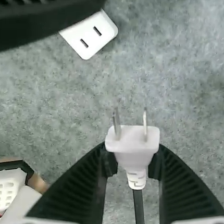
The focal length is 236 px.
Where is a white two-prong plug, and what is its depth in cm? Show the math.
Pixel: (132, 138)
Edges: (105, 138), (154, 154)
Apparent span = sqrt((154 - 105)**2 + (154 - 138)**2) = 52 px
Actual span ~ 2.7 cm
Distance from the camera = focal length * actual span / apparent span = 236 * 2.7 / 52 = 12.3 cm
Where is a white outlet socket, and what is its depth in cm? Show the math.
Pixel: (87, 36)
Edges: (71, 47), (108, 16)
Apparent span = sqrt((108 - 71)**2 + (47 - 16)**2) = 48 px
Actual span ~ 3.4 cm
Distance from the camera = focal length * actual span / apparent span = 236 * 3.4 / 48 = 16.7 cm
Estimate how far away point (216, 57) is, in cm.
18.2
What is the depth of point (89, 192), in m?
0.09
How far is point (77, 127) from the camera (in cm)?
21.2
